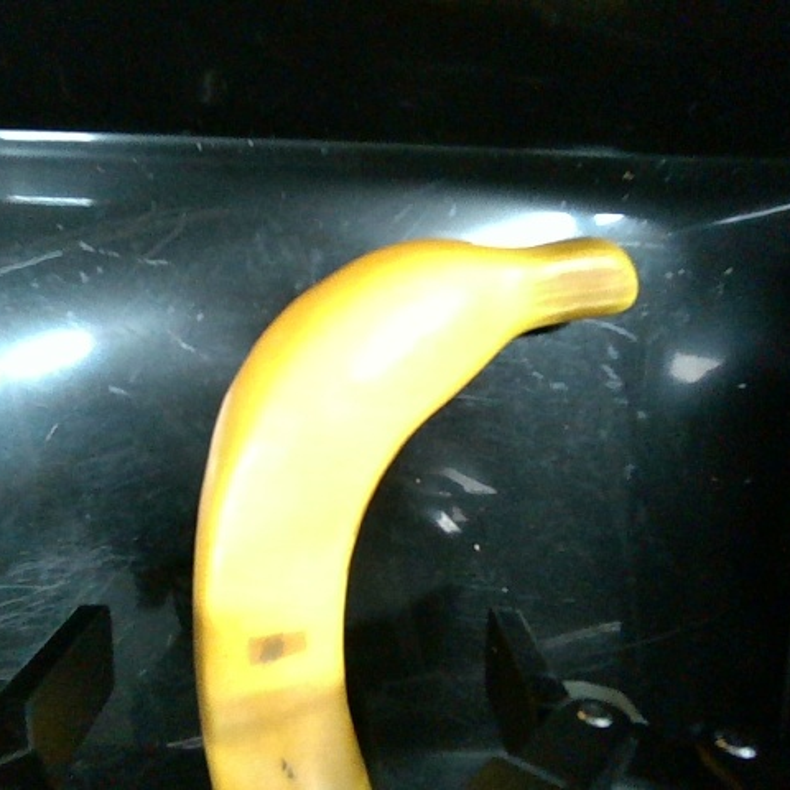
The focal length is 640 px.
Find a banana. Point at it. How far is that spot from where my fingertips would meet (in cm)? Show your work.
Where the fingertips would meet: pixel (299, 643), depth ≈ 16.4 cm
Banana: pixel (353, 412), depth ≈ 12.6 cm
Forward = object depth − fingertip depth = 12.6 − 16.4 = -3.8 cm
Right of the fingertips ≈ 1.3 cm
Down from the fingertips ≈ -6.0 cm
Distance = √(forward² + right² + down²) = √((-3.8)² + 1.3² + (-6.0)²) = 7.2 cm
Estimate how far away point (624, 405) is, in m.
0.17
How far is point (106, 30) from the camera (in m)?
0.11
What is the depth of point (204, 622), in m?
0.13
